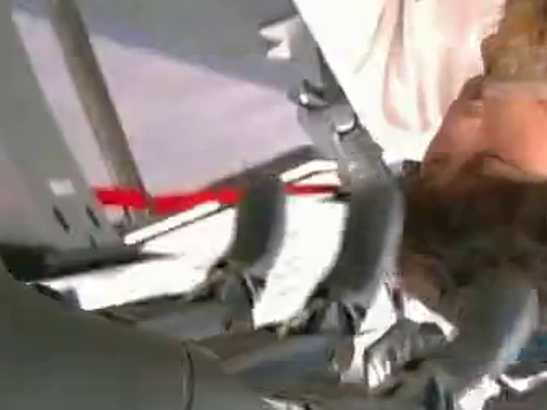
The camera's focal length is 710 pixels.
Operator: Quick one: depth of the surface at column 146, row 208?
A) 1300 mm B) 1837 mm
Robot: B) 1837 mm
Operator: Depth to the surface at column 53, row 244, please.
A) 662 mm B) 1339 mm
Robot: B) 1339 mm
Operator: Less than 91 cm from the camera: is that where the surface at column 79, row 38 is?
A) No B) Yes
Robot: A) No
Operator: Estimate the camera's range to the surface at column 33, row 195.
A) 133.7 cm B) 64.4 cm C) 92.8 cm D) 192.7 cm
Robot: A) 133.7 cm
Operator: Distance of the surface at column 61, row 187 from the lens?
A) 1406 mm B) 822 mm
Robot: A) 1406 mm
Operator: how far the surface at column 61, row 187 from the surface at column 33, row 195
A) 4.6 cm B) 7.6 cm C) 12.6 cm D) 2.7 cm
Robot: B) 7.6 cm
